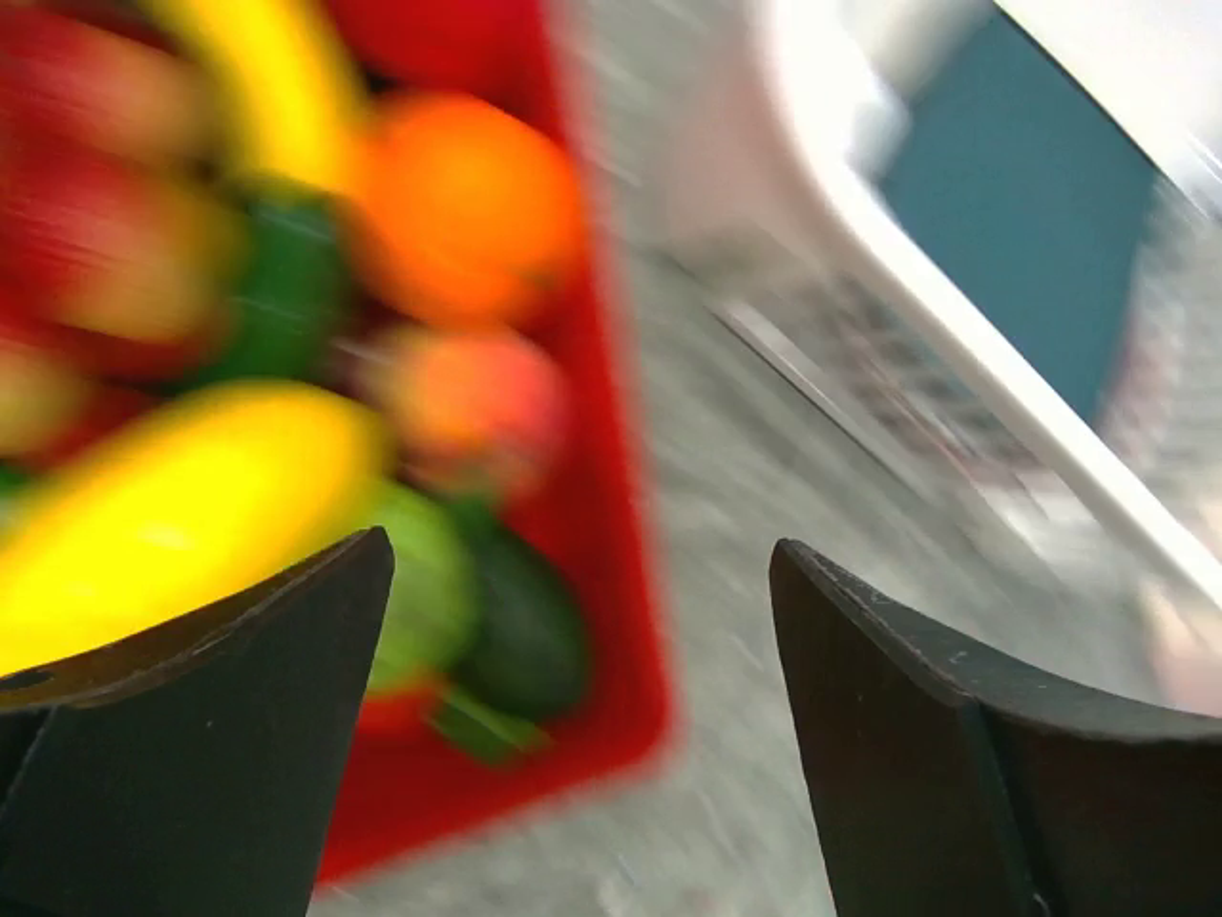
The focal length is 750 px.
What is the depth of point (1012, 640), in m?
0.48
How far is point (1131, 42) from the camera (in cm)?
39.6
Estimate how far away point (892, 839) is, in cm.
8.5
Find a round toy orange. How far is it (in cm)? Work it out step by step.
Location: (468, 199)
Edge pixels: (468, 96), (468, 327)
Apparent span = 327 − 96 = 231 px
Actual span ≈ 7.5 cm
Distance from the camera = focal length × actual span ÷ apparent span = 750 × 7.5 ÷ 231 = 24.4 cm
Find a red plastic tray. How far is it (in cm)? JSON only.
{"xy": [413, 793], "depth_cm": 27.1}
